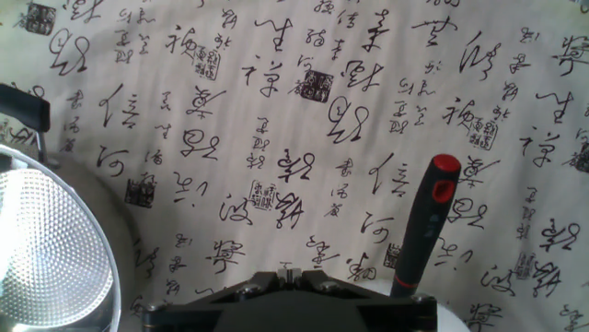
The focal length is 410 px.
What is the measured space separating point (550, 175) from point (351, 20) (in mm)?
248

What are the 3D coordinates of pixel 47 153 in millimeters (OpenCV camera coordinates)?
(-235, -8, 393)

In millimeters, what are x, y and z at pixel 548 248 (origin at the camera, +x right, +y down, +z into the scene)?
(254, 87, 422)

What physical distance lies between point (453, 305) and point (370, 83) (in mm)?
243

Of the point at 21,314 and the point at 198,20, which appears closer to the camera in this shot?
the point at 198,20

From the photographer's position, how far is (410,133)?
1.336ft

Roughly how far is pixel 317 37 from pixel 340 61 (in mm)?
31

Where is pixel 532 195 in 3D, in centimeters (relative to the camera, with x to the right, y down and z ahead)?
(23.3, 3.3, 41.5)

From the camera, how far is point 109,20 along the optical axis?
0.394 meters

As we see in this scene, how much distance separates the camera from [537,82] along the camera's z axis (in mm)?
399

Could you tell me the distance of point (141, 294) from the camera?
43.6 centimetres

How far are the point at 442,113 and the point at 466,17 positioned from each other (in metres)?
0.091

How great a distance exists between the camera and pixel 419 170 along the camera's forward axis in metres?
0.412

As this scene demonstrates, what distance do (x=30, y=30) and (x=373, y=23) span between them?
1.068 feet

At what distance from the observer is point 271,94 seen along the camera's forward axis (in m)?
0.404

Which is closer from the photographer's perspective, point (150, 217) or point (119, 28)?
point (119, 28)

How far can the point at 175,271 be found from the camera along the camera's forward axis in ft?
1.416

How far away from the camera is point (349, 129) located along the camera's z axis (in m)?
0.408

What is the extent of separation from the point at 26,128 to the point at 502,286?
1.647 ft

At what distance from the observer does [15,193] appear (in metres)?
0.401

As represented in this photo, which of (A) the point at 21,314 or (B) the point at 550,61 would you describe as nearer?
(B) the point at 550,61
